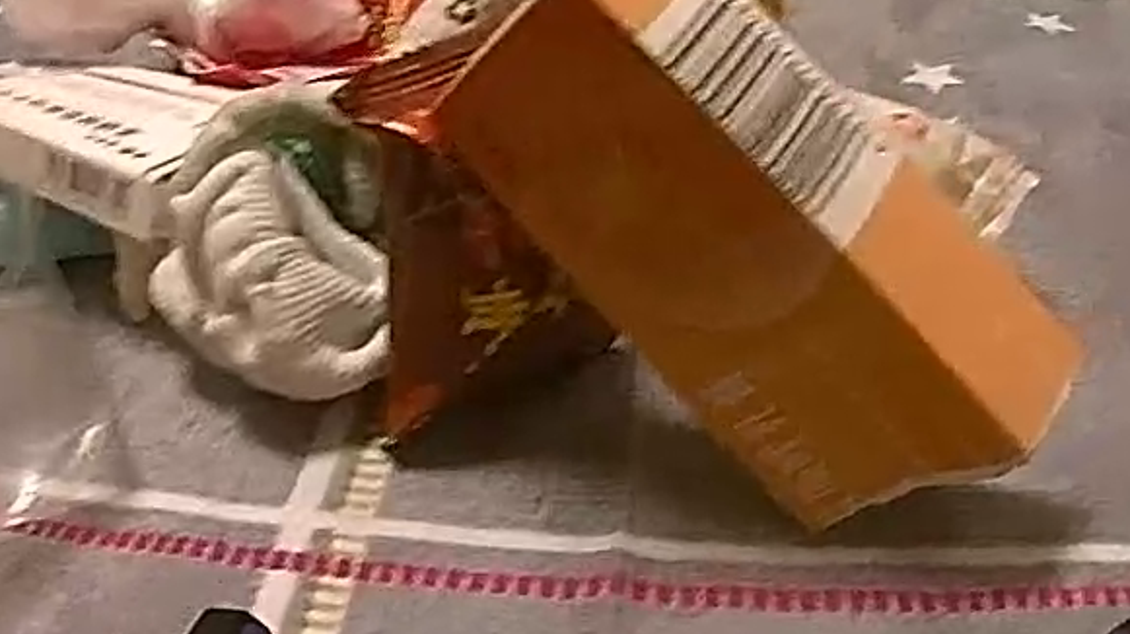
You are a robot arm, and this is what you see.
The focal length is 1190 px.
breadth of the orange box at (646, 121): 51 mm.
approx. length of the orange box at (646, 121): 100 mm.
